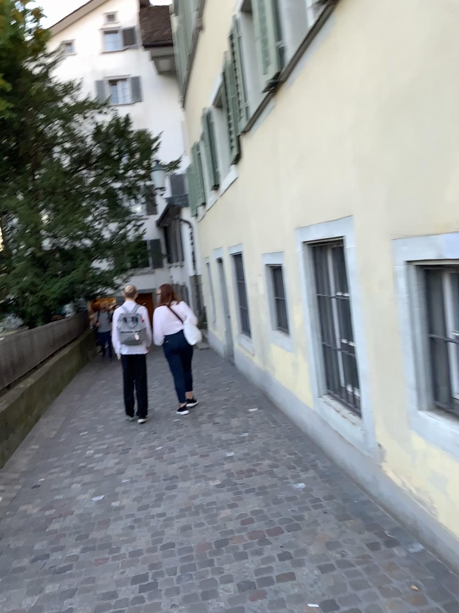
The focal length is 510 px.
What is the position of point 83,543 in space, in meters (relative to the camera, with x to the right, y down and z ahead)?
(-0.94, 1.58, 3.31)

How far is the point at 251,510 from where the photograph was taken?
344cm

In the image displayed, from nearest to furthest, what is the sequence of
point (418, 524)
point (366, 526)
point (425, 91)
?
point (425, 91) → point (418, 524) → point (366, 526)

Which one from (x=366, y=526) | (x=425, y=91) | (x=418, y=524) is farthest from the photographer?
(x=366, y=526)

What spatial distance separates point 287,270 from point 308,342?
82 centimetres

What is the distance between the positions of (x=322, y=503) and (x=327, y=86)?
9.05ft

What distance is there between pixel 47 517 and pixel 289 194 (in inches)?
128

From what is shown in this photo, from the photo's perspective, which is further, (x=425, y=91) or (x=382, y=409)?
(x=382, y=409)

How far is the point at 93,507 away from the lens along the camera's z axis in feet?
12.7

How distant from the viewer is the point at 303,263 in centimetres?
447

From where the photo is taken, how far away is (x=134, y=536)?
10.9 feet

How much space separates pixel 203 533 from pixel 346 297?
1.88m

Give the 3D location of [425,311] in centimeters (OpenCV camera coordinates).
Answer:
(100, 6, 259)

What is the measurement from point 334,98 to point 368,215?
872mm

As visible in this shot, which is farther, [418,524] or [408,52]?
[418,524]

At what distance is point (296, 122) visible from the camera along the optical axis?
412 cm

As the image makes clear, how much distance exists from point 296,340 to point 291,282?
0.55m

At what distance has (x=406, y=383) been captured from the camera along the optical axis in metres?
2.72

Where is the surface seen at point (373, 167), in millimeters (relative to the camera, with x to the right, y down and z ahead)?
(799, -730, 2814)

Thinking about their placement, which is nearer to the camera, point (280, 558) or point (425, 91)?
point (425, 91)

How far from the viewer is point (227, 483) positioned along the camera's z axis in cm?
397

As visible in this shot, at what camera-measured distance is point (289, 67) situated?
166 inches

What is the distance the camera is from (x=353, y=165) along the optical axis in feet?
10.1
